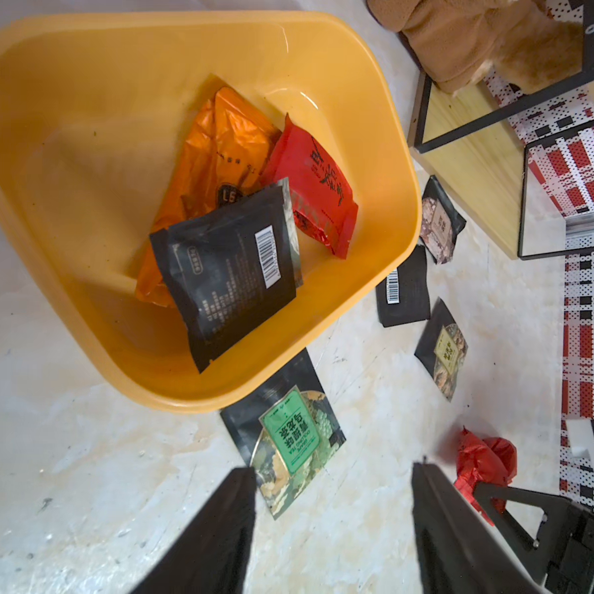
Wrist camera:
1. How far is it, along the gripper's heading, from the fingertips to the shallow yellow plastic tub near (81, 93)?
Only counting the approach direction, the shallow yellow plastic tub is forward of the fingertip plane by 12.1 cm.
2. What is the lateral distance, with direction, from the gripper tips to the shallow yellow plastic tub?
The side-to-side move that centers the gripper on the shallow yellow plastic tub is 12.0 cm left.
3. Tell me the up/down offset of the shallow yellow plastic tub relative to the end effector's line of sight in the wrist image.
In the tool frame, the up-or-down offset from the tool line to the shallow yellow plastic tub is 9.6 cm up.
